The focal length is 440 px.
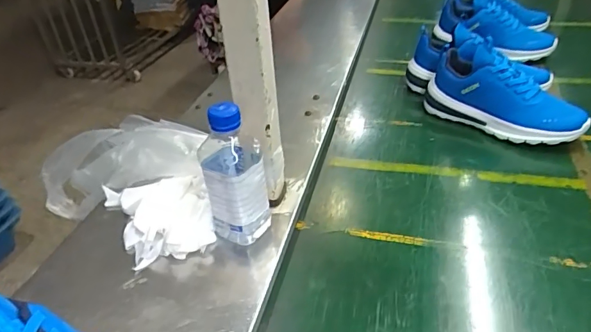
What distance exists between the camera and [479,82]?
687 mm

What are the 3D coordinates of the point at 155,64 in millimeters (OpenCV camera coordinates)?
(-856, -621, 2736)

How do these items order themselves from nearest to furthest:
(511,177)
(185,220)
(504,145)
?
(185,220) → (511,177) → (504,145)

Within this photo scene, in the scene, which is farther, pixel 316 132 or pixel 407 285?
pixel 316 132

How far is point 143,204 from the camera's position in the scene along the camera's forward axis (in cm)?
55.1

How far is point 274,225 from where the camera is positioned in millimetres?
539

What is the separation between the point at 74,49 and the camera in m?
2.42

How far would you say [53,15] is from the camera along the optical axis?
8.139ft

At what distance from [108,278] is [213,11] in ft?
4.75

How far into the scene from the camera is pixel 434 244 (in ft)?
1.74

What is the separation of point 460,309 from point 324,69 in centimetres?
59.0

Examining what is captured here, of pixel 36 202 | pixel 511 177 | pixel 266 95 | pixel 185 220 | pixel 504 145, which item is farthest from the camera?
pixel 36 202

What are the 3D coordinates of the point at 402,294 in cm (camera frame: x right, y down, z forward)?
(11.4, 13.7, 47.2)

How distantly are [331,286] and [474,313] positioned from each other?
0.15 metres

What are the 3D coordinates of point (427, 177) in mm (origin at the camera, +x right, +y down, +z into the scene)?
(189, 16, 634)

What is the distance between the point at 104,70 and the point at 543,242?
2523mm

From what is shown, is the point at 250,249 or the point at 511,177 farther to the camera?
the point at 511,177

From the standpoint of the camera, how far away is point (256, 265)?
0.50 meters

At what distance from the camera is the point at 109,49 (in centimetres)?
243.8

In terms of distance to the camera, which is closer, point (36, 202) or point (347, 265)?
point (347, 265)

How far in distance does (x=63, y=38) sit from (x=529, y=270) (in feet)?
8.78

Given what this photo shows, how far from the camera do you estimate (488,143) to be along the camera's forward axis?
0.70 metres

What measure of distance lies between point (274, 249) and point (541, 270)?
0.30 meters
